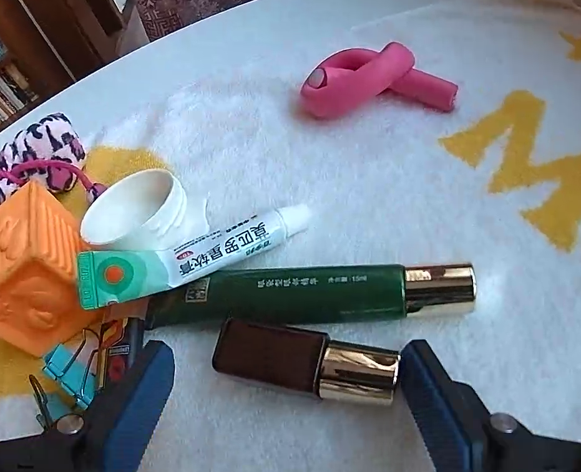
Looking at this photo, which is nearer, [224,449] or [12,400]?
[224,449]

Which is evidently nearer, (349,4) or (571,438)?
(571,438)

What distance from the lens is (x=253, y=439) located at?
0.117 meters

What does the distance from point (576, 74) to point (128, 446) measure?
281 millimetres

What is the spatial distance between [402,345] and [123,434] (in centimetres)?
9.2

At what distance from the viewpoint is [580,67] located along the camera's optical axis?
0.175 metres

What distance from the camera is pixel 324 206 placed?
16.4 cm

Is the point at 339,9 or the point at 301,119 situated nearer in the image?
the point at 301,119

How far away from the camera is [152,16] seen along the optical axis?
60.0 centimetres

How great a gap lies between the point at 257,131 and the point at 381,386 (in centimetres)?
14.8

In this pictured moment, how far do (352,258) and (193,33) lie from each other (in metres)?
0.297

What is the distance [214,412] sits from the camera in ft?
0.411

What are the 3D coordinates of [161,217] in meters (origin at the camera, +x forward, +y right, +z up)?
(0.149, -0.052, 0.007)

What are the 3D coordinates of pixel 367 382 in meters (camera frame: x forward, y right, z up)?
(0.105, 0.023, -0.043)

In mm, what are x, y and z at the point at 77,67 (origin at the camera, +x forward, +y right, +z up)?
(1332, -904, 728)

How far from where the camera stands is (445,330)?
12.2 centimetres

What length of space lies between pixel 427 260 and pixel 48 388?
179 mm

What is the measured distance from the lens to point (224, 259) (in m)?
0.143

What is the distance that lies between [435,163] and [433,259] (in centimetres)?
5.0

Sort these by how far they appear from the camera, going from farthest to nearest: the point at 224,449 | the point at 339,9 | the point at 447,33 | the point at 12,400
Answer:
the point at 339,9, the point at 447,33, the point at 12,400, the point at 224,449

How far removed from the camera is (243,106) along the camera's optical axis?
0.221m

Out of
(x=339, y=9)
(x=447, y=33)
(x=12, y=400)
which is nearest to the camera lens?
(x=12, y=400)

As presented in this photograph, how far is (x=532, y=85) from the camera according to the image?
0.573 ft
